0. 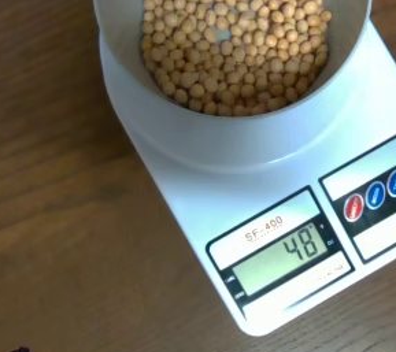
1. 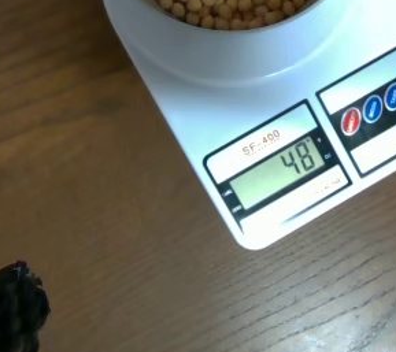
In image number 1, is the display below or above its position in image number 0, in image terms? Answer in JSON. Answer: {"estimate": "above"}
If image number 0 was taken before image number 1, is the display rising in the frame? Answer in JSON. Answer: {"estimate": "yes"}
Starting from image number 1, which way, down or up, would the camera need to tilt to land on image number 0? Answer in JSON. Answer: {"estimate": "up"}
